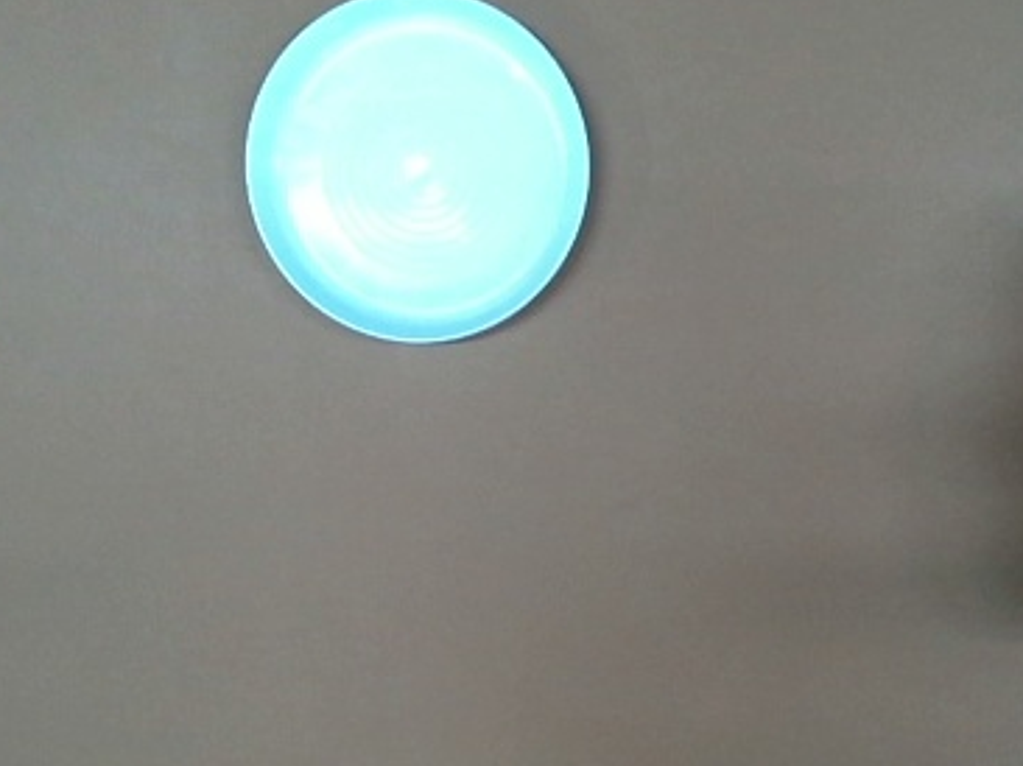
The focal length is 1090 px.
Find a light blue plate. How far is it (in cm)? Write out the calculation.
Location: (417, 143)
Edge pixels: (247, 166), (588, 166)
Size in pixels = 588 - 247 = 341 px
True size ≈ 18.4 cm
Depth = focal length · true size / size in pixels = 1090 · 18.4 / 341 = 58.8 cm
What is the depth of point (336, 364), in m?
0.612
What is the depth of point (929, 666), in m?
0.633
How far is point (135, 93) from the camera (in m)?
0.592
